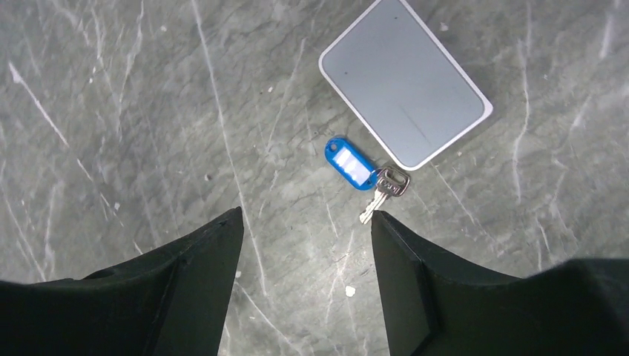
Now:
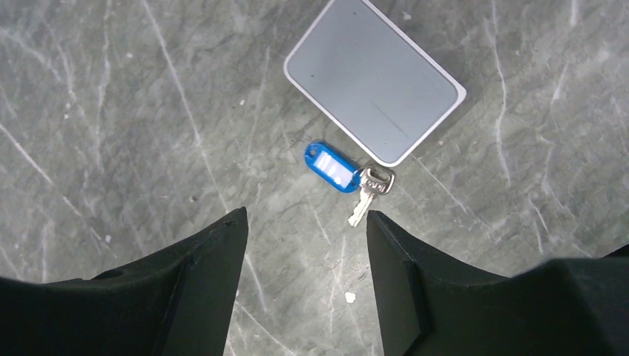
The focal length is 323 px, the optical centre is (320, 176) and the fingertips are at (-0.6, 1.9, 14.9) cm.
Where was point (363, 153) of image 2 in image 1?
[384, 153]
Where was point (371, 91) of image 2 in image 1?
[401, 95]
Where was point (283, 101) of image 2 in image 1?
[311, 94]
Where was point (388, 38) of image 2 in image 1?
[425, 47]
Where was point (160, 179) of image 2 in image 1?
[177, 154]
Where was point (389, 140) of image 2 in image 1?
[412, 145]
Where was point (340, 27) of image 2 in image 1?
[380, 30]
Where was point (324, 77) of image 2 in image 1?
[358, 76]
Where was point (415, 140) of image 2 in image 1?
[437, 148]
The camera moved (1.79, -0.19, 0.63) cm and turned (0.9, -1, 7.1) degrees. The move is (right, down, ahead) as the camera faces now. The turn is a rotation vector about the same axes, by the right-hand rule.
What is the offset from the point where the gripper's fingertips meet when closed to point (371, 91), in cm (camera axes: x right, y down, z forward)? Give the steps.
Same point in image 1: (401, 95)
Lens distortion: small
With the camera's turn undone = (401, 95) rotated by (-0.9, 1, -7.1) degrees = (396, 90)
Shift in x = 396 - 371 = 25 px
Pixels from centre = 396 - 320 = 76 px
Depth = (focal length * move right - pixels from centre * move ahead) / shift = (323 * 1.79 - 76 * 0.63) / 25 = (578.17 - 47.88) / 25 = 530.29 / 25 = 21.2 cm
Right of the camera = (x - centre x) * depth / focal length = (371 - 320) * 21.2 / 323 = 3.3 cm
Down from the camera = (y - centre y) * depth / focal length = (91 - 176) * 21.2 / 323 = -5.6 cm
Offset = (right, down, depth) - fingertips = (3.3, -5.6, 21.2) - (-0.6, 1.9, 14.9) = (3.9, -7.5, 6.3) cm
Is that point where the fingertips would close? no
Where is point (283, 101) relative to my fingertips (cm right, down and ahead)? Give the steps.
Same point in image 1: (311, 94)
Lens distortion: small
With the camera's turn undone = (311, 94) rotated by (-0.9, 1, -7.1) degrees = (307, 101)
Shift in x = 307 - 283 = 24 px
Pixels from centre = 307 - 320 = -13 px
Depth = (focal length * move right - pixels from centre * move ahead) / shift = (323 * 1.79 - (-13) * 0.63) / 24 = (578.17 - (-8.19)) / 24 = 586.36 / 24 = 24.4 cm
Right of the camera = (x - centre x) * depth / focal length = (283 - 320) * 24.4 / 323 = -2.8 cm
Down from the camera = (y - centre y) * depth / focal length = (101 - 176) * 24.4 / 323 = -5.7 cm
Offset = (right, down, depth) - fingertips = (-2.8, -5.7, 24.4) - (-0.6, 1.9, 14.9) = (-2.2, -7.6, 9.5) cm
Is that point where the fingertips would close? no
